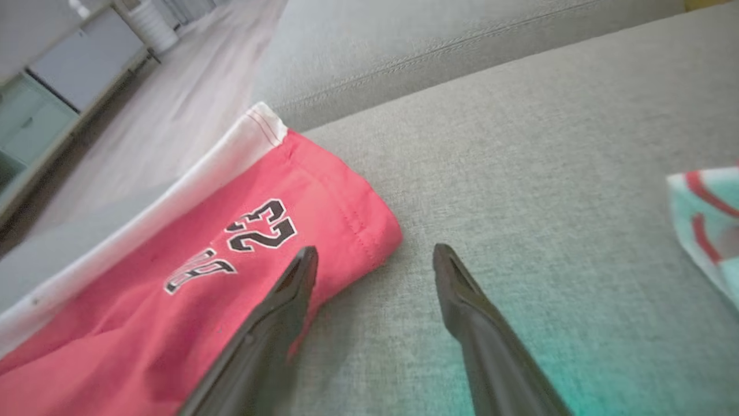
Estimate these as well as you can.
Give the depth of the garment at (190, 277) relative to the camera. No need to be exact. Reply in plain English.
It's roughly 0.12 m from the lens.

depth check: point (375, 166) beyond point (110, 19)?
No.

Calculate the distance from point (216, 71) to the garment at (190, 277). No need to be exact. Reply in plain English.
Around 1.99 m.

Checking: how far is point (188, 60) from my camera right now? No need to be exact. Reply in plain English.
Approximately 2.04 m.

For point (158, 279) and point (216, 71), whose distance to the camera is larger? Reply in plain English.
Point (216, 71) is the more distant one.

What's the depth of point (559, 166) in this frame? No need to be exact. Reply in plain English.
0.13 m, roughly.

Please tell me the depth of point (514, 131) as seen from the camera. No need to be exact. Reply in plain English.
About 0.15 m.

